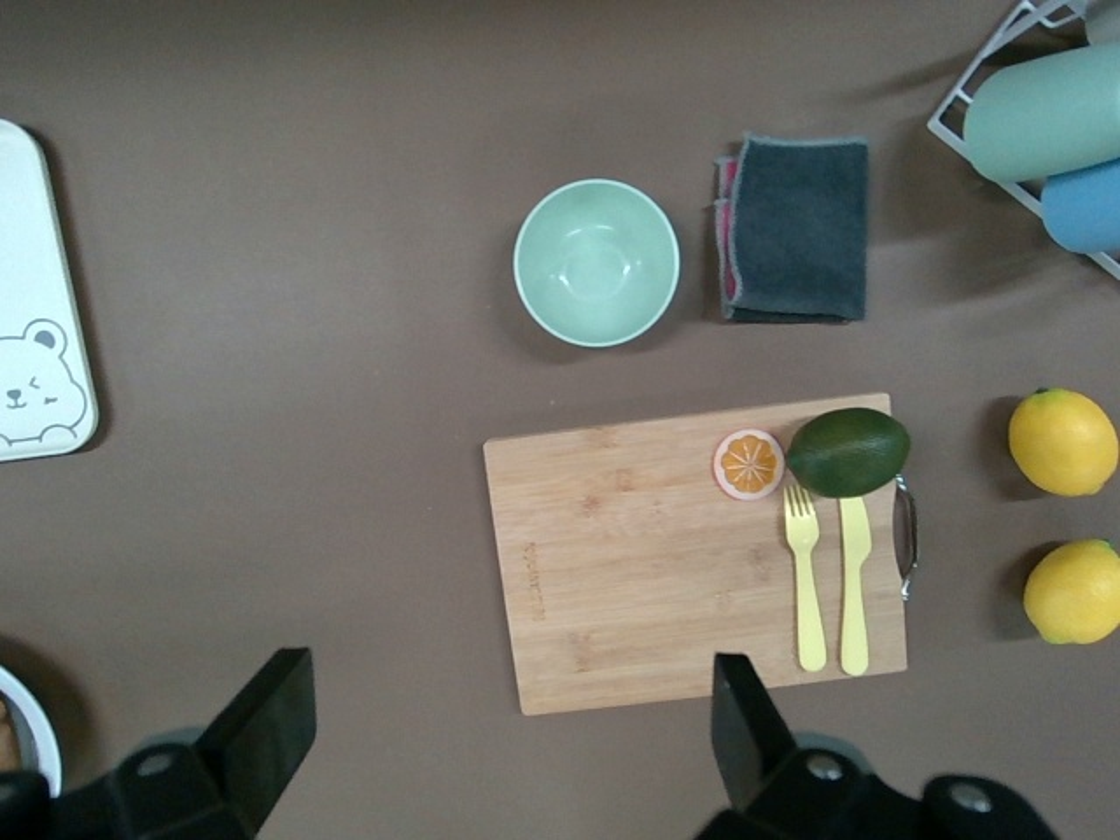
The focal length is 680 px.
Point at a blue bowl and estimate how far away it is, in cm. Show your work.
Position in the image: (597, 254)
Edge pixels: (595, 179), (595, 345)
Apparent span = 345 - 179 = 166 px
Actual span ≈ 12.0 cm
Depth = focal length * actual span / apparent span = 680 * 12.0 / 166 = 49.2 cm
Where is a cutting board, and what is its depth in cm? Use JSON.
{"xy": [639, 573], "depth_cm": 56.0}
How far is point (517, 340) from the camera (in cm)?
55.4
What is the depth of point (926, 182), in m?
0.536
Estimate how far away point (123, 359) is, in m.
0.560
